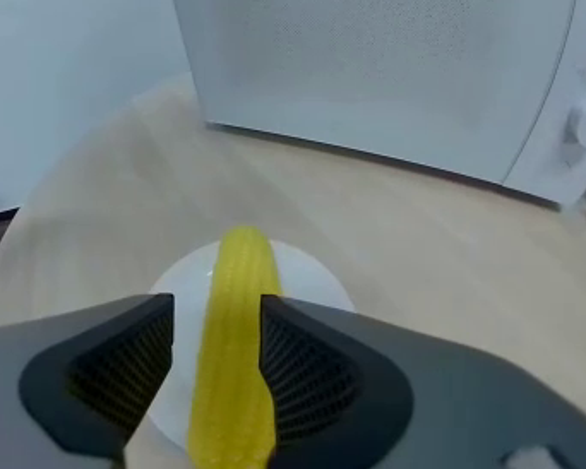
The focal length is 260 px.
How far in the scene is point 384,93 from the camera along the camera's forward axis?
0.211 metres

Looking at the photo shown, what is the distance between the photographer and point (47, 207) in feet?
0.774

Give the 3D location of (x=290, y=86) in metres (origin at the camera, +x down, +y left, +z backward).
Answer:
(-0.145, -0.003, -0.232)

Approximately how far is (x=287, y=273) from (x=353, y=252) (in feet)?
0.206

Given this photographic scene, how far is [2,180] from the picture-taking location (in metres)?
0.869

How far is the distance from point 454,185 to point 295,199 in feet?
0.558

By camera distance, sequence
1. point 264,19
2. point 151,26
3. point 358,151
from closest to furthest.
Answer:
point 264,19 → point 358,151 → point 151,26

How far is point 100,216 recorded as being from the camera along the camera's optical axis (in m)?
0.235

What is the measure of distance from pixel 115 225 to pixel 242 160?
6.35 inches

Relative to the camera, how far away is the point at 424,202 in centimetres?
25.2

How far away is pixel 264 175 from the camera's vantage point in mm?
274

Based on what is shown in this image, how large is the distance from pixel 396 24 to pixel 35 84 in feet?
4.350

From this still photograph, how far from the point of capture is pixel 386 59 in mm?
186

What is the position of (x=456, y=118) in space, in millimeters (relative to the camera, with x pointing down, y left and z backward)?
(-92, -150, -208)

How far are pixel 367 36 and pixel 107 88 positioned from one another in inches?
44.11

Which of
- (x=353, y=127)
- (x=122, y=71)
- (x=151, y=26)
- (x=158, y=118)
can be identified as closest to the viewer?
(x=353, y=127)

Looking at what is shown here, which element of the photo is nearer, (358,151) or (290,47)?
(290,47)

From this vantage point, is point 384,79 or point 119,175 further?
point 119,175

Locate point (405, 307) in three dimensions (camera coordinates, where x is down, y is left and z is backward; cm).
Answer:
(5.5, -8.3, -19.7)

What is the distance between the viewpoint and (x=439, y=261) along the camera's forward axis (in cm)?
21.7

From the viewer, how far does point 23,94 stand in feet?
2.023

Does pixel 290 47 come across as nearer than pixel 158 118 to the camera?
Yes

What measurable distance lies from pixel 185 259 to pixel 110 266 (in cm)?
7.9
